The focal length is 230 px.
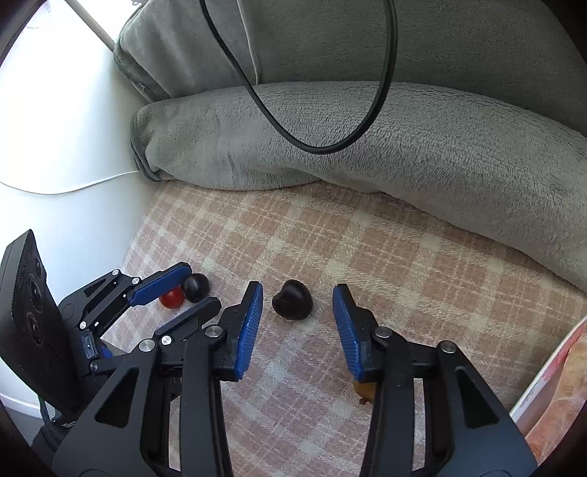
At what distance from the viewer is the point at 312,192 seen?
0.169m

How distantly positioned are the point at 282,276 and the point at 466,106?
14.9cm

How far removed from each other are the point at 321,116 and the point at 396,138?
0.043 meters

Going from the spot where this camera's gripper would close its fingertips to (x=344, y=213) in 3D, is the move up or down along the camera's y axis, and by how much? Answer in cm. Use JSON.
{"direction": "up", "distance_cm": 4.9}

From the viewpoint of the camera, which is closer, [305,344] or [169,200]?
[305,344]

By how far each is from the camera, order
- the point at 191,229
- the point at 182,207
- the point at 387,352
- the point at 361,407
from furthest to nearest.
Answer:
1. the point at 182,207
2. the point at 191,229
3. the point at 361,407
4. the point at 387,352

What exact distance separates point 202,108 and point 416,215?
19.8 cm

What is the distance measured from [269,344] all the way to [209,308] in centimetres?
4.9

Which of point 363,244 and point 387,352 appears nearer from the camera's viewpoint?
point 387,352

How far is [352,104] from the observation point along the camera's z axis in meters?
0.102

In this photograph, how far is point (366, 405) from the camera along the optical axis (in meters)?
0.096

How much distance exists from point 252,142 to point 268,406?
0.184 metres

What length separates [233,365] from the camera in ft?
0.203

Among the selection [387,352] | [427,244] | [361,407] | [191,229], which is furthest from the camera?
[191,229]

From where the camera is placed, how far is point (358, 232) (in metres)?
0.143

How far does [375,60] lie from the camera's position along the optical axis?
0.094 meters

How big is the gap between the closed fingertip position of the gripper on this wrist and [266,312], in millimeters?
30

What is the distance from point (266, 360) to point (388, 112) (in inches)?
6.29

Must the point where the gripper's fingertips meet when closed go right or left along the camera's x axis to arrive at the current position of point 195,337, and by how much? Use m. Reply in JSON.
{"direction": "left", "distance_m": 0.038}

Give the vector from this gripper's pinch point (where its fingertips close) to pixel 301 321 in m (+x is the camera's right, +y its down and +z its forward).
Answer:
(0.003, 0.020, 0.004)

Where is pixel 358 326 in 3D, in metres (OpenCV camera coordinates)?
(0.025, 0.038, 0.082)

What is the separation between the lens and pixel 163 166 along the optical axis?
22.4 cm

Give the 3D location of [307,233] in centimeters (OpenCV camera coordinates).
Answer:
(0.9, 0.1, 15.6)

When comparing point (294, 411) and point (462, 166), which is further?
point (294, 411)

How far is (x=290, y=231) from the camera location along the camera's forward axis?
0.533 feet

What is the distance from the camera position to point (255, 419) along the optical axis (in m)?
0.112

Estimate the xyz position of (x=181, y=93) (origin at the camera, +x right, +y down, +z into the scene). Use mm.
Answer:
(-129, -158, 198)
